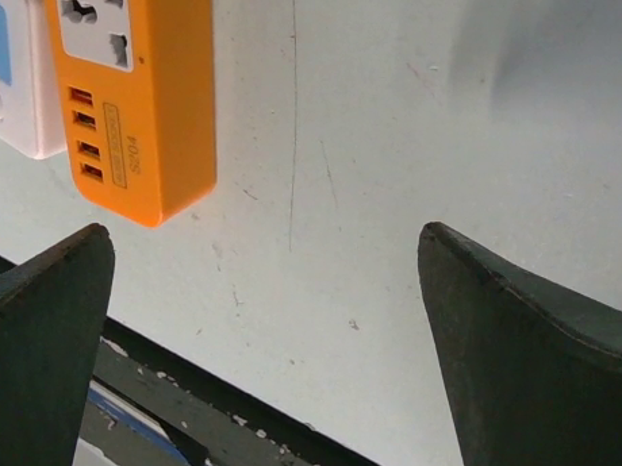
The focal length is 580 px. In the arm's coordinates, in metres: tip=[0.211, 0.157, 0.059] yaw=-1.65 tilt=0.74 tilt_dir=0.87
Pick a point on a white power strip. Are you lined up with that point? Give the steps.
White power strip: at (8, 100)
Going straight down, the gripper lands at: (363, 156)
Offset right in the picture ~ -0.144 m
Offset up in the picture ~ -0.001 m
Picture right, in the arm's axes = (cos(yaw), sin(yaw)) = (cos(-1.65), sin(-1.65)) = (-0.079, -0.997)
Picture up, in the arm's axes = (-sin(yaw), cos(yaw)) = (0.997, -0.079)
Move = offset right * picture right + offset up * picture up = -0.144 * (-0.079, -0.997) + (-0.001) * (0.997, -0.079) = (0.010, 0.144) m
New position = tip + move = (0.211, 0.157) + (0.010, 0.144) = (0.221, 0.301) m
Length of the move = sqrt(0.010**2 + 0.144**2) = 0.144 m
Lined up (within 0.02 m)? 0.144 >= 0.02, so no
